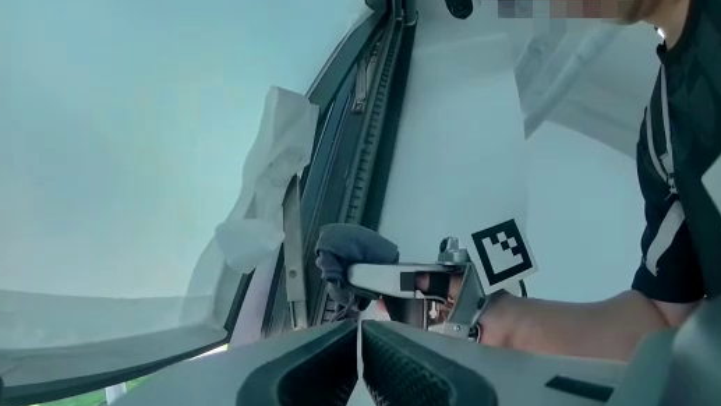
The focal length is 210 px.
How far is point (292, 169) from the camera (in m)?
0.281
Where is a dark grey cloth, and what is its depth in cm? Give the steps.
Pixel: (343, 243)
Edge pixels: (322, 278), (374, 231)
Size in the image = sqrt((374 - 322)^2 + (278 - 231)^2) = 70 px
Actual size ≈ 7.6 cm
Depth = focal length * actual size / size in the image = 210 * 7.6 / 70 = 22.8 cm
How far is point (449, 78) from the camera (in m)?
0.397
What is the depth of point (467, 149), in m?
0.352
